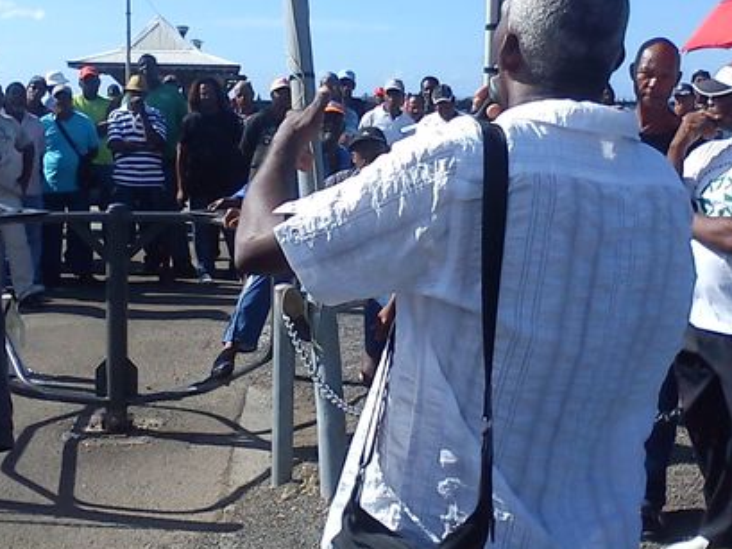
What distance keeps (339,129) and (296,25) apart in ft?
14.6

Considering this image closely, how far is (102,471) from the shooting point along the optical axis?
19.3 ft

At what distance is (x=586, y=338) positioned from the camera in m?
2.12

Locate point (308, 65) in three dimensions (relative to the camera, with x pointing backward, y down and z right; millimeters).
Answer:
(-4809, -809, -221)

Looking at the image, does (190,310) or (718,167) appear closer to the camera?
(718,167)

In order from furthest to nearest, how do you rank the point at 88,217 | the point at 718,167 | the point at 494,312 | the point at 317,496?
the point at 88,217 → the point at 317,496 → the point at 718,167 → the point at 494,312

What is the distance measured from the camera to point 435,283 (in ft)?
6.78

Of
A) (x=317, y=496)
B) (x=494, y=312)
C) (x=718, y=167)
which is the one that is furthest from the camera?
(x=317, y=496)

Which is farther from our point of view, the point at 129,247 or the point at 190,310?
the point at 190,310

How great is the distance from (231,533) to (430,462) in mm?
3120

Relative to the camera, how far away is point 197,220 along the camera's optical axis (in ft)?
20.2

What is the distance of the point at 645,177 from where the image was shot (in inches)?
85.3

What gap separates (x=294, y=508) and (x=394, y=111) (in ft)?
31.9

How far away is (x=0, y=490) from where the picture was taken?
18.5 feet

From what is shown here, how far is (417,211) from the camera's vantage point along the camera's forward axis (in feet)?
6.60

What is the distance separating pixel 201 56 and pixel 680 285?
2305 centimetres

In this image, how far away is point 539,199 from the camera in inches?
80.1

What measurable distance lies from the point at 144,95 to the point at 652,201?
10255mm

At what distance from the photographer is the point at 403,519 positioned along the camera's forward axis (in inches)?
85.1

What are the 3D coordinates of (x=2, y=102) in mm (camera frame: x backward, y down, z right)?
(-10470, -1440, -3045)

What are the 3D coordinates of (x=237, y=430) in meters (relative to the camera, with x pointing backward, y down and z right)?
(-6.61, 0.82, -0.68)

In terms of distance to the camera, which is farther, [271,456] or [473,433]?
[271,456]

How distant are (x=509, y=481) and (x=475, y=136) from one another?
1.93ft
